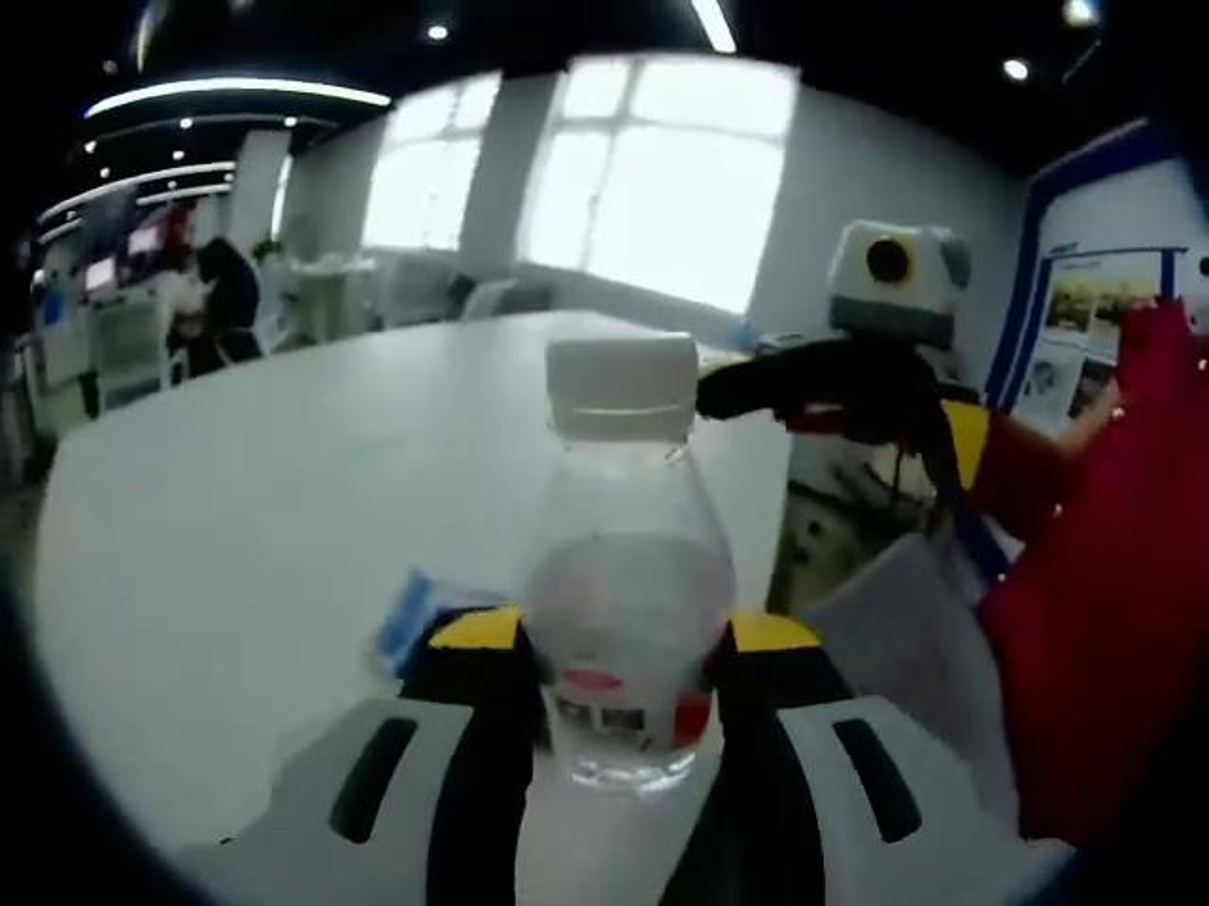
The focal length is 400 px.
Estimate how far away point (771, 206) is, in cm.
195.5
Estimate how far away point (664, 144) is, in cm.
205.7
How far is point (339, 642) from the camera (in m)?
0.248
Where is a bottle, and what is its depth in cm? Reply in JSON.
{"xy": [628, 599], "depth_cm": 7.5}
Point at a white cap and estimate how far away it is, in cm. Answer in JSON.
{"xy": [628, 387], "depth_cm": 7.2}
